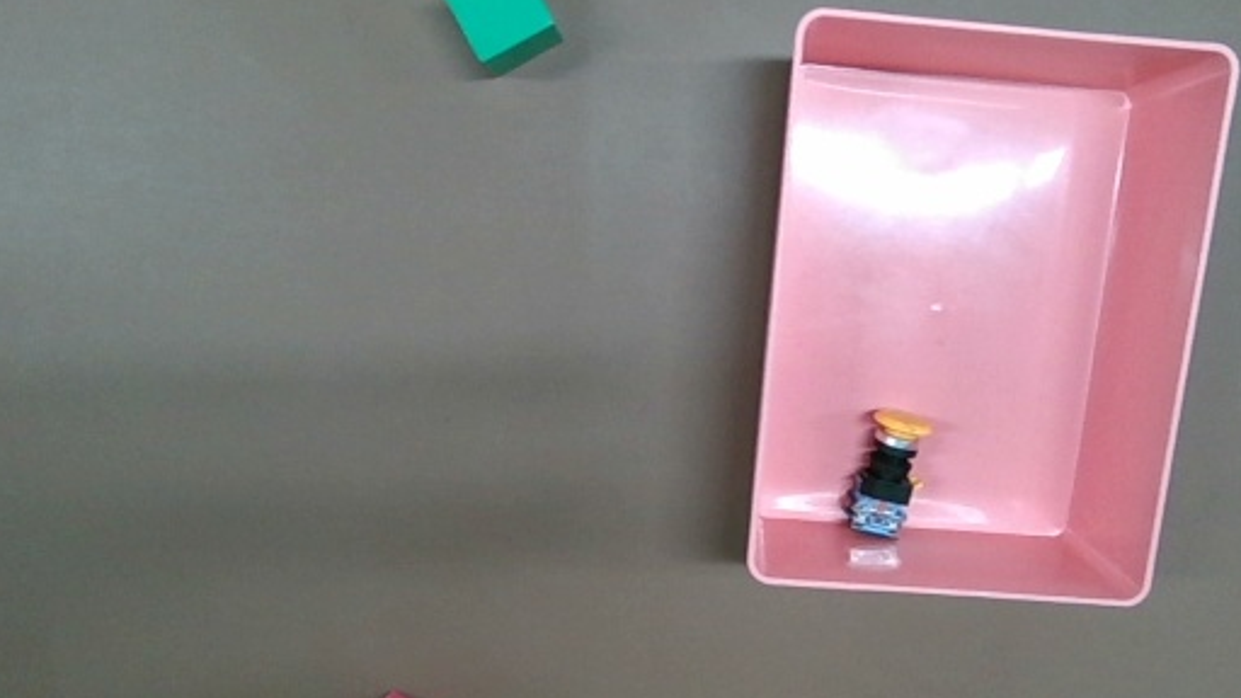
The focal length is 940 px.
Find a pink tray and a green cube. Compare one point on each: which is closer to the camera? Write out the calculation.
Pink tray: pixel (1002, 190), depth ≈ 60.4 cm
Green cube: pixel (495, 1), depth ≈ 53.3 cm
Depths: 53.3 < 60.4
Closer to the camera: green cube
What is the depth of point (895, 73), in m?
0.59
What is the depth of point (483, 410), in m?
0.63
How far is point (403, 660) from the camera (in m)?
0.66
